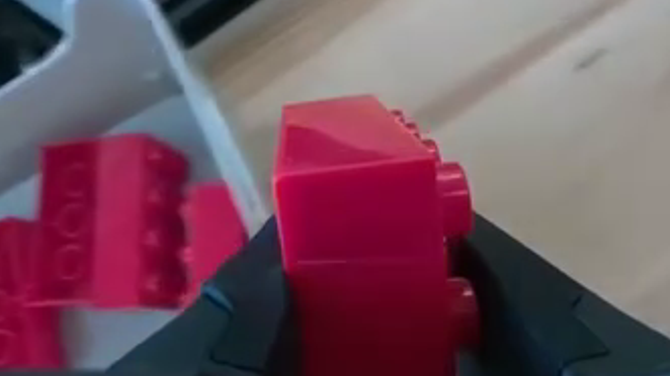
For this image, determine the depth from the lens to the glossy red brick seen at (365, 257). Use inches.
approx. 3.4 in
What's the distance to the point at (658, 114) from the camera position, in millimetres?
approx. 236 mm
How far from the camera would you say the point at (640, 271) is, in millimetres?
approx. 226 mm
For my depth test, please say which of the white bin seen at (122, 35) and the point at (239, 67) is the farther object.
the point at (239, 67)
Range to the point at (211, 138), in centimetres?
approx. 19.0 cm
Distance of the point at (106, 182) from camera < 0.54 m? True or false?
true
